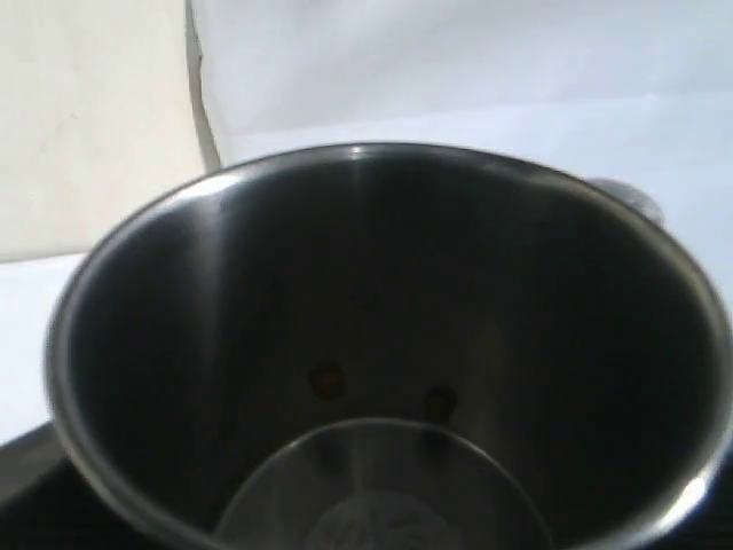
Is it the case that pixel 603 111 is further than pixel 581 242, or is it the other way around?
pixel 603 111

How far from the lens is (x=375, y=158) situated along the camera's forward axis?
0.358 ft

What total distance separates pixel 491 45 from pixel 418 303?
35.4 centimetres

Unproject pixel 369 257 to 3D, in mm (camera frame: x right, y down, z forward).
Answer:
(1, 1, 115)

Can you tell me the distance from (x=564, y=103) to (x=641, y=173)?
0.074 meters

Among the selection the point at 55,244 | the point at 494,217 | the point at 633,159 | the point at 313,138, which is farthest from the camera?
the point at 313,138

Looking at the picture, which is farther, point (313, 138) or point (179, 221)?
point (313, 138)

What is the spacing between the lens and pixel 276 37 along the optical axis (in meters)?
0.473

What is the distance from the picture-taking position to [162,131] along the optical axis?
0.452 m

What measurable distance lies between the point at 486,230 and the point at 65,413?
0.245 feet

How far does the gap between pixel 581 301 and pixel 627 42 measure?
36.2cm

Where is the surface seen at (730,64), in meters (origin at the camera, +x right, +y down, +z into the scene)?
(0.240, -0.124, 0.375)

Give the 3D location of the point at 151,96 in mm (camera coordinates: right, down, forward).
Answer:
(-167, -121, 443)

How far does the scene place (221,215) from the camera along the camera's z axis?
102 mm

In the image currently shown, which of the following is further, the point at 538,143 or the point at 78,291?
the point at 538,143

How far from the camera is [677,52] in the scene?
0.384 metres

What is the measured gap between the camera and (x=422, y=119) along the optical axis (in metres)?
0.444

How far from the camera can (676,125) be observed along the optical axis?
392 mm

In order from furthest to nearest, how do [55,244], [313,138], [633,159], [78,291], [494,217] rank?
[313,138]
[633,159]
[55,244]
[494,217]
[78,291]

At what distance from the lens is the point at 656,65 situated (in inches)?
15.33

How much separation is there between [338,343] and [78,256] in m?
0.300

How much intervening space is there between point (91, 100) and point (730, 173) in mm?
436

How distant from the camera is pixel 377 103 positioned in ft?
1.486
